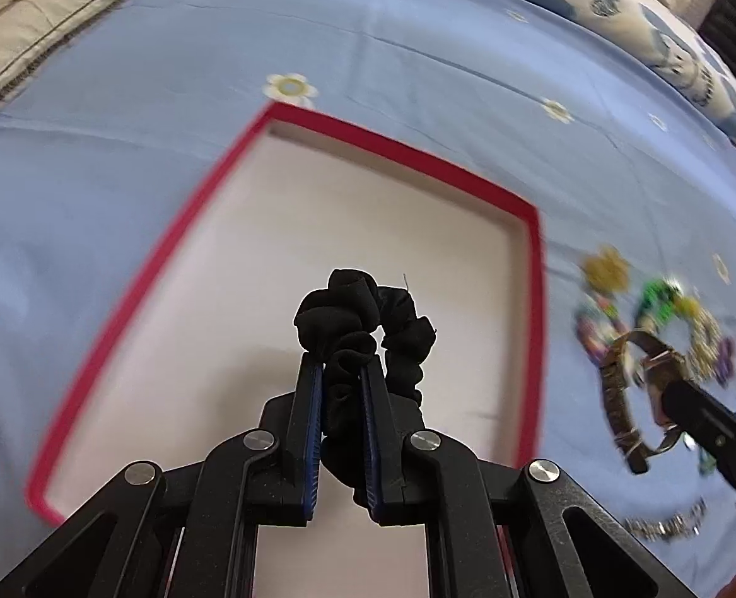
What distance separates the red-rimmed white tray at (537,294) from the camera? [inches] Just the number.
9.1
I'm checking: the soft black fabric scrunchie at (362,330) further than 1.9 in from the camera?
yes
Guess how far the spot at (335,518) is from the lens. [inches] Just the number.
6.4
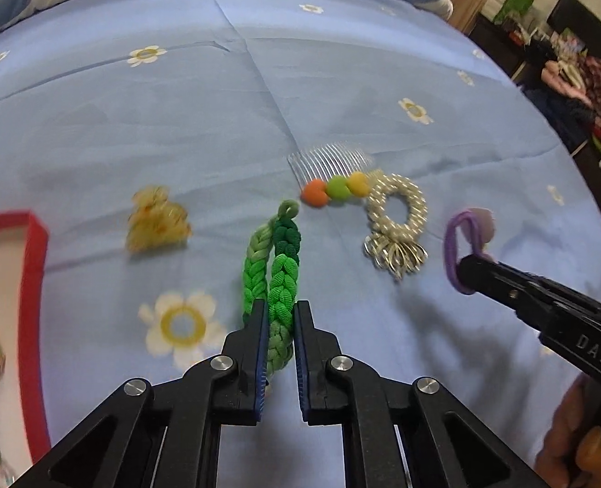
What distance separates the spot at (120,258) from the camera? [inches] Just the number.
5.9
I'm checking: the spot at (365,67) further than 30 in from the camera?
no
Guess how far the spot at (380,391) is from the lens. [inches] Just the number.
2.7
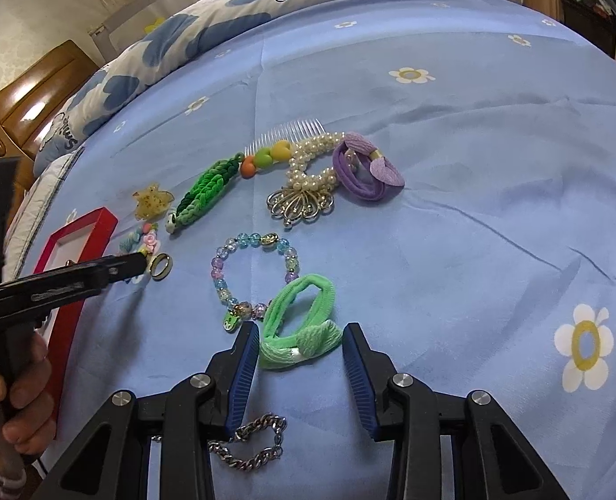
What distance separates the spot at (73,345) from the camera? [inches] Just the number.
7.5
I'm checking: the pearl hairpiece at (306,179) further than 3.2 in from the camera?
yes
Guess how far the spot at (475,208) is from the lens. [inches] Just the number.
5.6
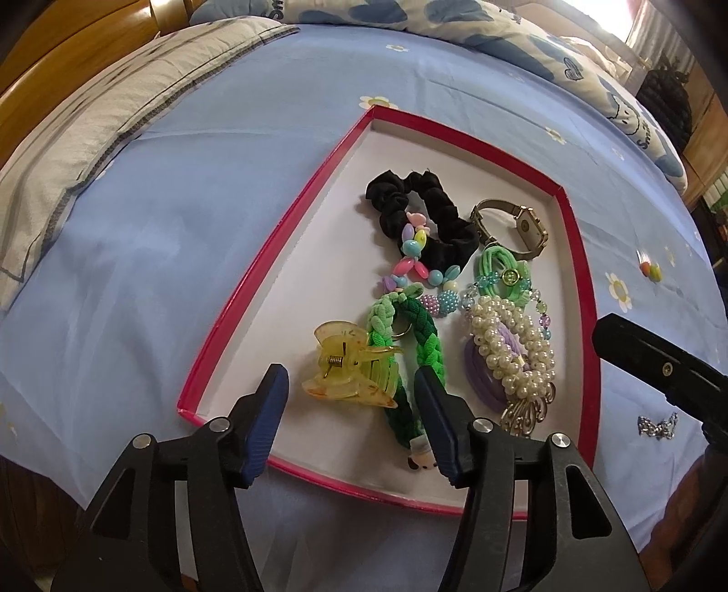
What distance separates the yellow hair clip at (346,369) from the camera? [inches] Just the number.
4.3
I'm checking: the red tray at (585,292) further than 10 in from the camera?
no
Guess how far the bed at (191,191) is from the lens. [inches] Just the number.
7.3
